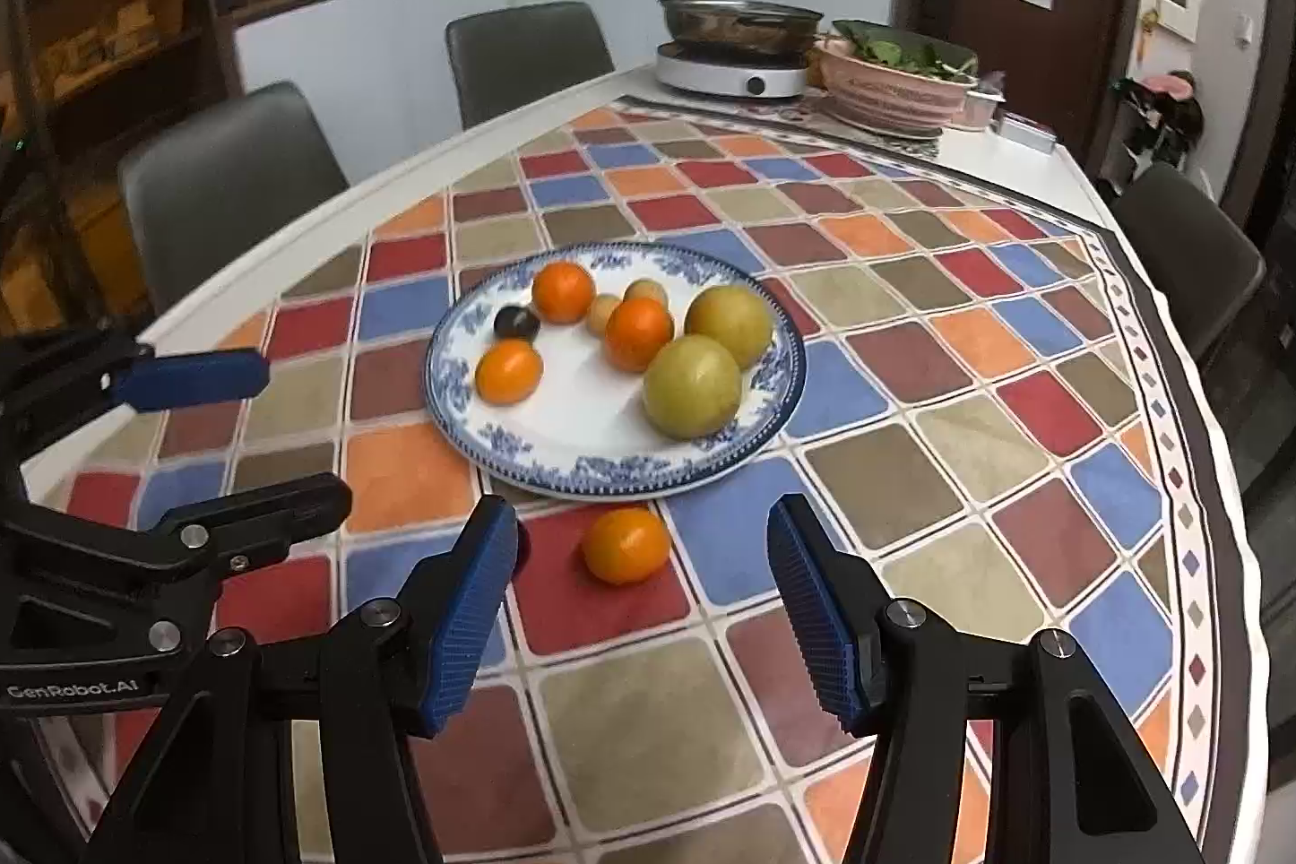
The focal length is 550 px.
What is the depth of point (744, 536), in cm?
23.5
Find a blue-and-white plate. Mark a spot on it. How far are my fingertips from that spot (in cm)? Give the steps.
Where the fingertips would meet: pixel (646, 510), depth ~ 12.9 cm
Blue-and-white plate: pixel (581, 437), depth ~ 27.3 cm
Forward = object depth - fingertip depth = 27.3 - 12.9 = 14.4 cm
Right of the fingertips ~ -3.2 cm
Down from the fingertips ~ 0.4 cm
Distance = sqrt(forward**2 + right**2 + down**2) = sqrt(14.4**2 + (-3.2)**2 + 0.4**2) = 14.8 cm
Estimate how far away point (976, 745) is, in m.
0.151
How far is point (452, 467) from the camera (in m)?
0.262
